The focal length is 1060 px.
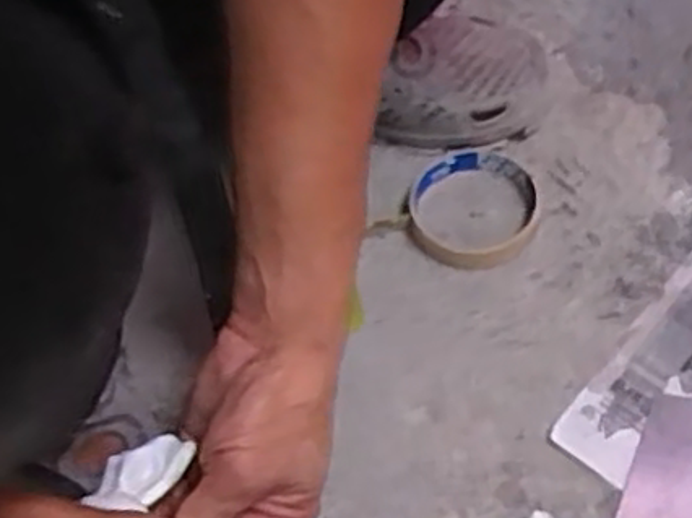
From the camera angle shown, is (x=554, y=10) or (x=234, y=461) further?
(x=554, y=10)

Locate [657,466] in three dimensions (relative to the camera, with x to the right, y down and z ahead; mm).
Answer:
(170, 114, 571)

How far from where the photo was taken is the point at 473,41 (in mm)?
698

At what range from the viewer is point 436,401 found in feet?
2.012

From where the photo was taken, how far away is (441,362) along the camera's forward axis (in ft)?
2.052

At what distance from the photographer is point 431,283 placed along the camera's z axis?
650 millimetres

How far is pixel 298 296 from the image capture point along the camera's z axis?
1.510ft

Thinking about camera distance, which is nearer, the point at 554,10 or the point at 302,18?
the point at 302,18

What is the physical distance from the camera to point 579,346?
618 mm

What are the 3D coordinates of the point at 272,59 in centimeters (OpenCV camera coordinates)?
(-3.0, -8.2, 44.0)

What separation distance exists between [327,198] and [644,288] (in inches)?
10.29

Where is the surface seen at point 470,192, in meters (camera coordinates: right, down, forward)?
(0.082, -0.044, 0.692)

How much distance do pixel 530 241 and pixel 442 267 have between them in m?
0.058

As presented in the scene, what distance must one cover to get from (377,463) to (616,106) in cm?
30.0

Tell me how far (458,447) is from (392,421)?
0.042 metres

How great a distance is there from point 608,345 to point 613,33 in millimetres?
252

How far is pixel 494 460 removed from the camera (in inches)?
23.07

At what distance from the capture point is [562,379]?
608 mm

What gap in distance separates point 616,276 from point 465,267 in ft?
0.305

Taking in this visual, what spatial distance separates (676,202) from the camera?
660mm
